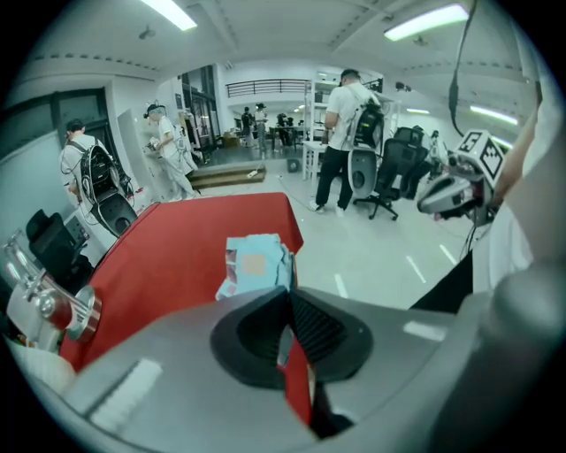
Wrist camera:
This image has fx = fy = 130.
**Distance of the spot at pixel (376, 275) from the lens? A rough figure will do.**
1.0 m

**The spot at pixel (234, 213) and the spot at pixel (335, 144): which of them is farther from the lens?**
the spot at pixel (335, 144)

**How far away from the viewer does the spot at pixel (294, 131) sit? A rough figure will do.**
3.7 m

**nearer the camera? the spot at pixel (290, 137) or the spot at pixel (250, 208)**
the spot at pixel (250, 208)

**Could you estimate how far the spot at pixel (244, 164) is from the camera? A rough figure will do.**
2.9 m

